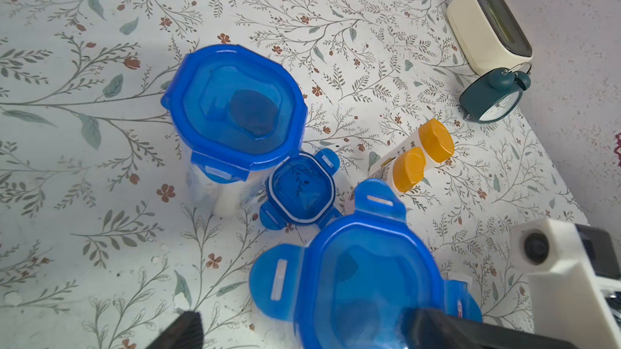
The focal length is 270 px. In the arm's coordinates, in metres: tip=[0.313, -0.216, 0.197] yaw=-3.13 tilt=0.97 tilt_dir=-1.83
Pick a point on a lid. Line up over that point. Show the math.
Lid: at (232, 100)
Where the gripper would land: (242, 316)
Offset right in the picture: about -0.039 m
Offset up in the picture: about 0.119 m
Picture right, in the arm's axes = (cos(yaw), sin(yaw)) = (cos(-3.13), sin(-3.13)) = (-1.000, -0.012)
Picture up, in the arm's axes = (-sin(yaw), cos(yaw)) = (0.012, -1.000)
Move = offset right * picture right + offset up * picture up = -0.039 * (-1.000, -0.012) + 0.119 * (0.012, -1.000) = (0.040, -0.119) m
Target = tip + move = (0.313, -0.216) + (0.040, -0.119) = (0.353, -0.335) m
Distance to move = sqrt(0.040^2 + (-0.119)^2) = 0.126 m
Lined up before the move (within 0.02 m)? 0.126 >= 0.02, so no
